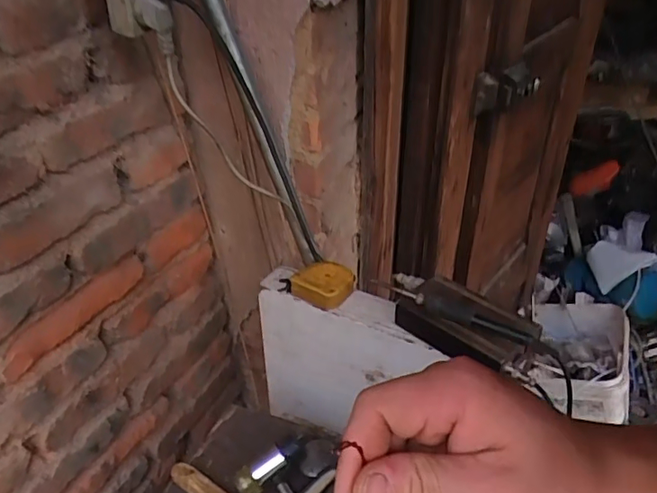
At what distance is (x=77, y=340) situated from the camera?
67.5cm

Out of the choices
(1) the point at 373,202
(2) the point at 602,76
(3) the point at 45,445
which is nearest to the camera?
(3) the point at 45,445

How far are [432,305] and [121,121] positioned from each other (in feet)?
1.457

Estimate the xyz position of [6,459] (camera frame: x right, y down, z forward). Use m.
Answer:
(-0.379, 0.250, 0.619)

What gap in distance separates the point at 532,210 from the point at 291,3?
0.979 m

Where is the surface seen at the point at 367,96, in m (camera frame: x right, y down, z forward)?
(0.067, -0.257, 0.901)

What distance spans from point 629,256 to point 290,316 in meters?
1.377

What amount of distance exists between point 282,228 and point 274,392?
261 mm

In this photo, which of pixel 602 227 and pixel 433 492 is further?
pixel 602 227

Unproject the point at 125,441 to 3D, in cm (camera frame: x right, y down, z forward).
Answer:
(-31.2, 29.9, 80.8)

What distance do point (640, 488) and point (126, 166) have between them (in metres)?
0.636

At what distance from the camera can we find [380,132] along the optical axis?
936mm

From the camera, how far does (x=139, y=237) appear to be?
0.731 m

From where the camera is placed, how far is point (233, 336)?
1017 mm

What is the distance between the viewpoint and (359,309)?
678mm

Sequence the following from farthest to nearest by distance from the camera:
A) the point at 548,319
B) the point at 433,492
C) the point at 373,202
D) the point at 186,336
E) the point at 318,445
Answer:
1. the point at 548,319
2. the point at 373,202
3. the point at 186,336
4. the point at 318,445
5. the point at 433,492

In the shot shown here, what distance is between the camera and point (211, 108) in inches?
30.42

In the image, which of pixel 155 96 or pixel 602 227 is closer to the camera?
pixel 155 96

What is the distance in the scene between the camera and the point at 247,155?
0.796m

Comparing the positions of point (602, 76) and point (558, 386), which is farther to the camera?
point (602, 76)

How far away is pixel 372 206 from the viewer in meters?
0.968

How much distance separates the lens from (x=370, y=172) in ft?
3.045

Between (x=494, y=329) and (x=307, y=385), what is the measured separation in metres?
0.325
